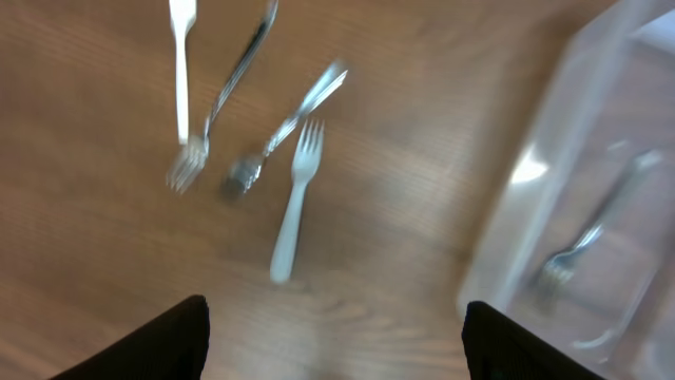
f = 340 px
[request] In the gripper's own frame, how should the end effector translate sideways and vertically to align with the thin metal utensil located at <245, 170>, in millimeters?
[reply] left 93 millimeters and down 61 millimeters
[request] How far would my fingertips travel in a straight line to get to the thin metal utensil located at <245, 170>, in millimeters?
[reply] about 271 millimeters
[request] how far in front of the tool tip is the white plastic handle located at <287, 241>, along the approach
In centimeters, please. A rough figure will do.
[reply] about 22 centimeters
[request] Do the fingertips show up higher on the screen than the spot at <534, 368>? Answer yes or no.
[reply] yes
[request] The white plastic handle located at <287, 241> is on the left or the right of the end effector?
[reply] left
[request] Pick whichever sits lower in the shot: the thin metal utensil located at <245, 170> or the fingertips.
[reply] the fingertips
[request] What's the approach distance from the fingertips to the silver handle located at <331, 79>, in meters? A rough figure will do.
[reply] about 0.28 meters
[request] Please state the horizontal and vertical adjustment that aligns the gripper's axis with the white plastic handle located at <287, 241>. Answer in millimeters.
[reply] left 51 millimeters and down 126 millimeters
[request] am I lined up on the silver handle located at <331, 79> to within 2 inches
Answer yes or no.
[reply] yes
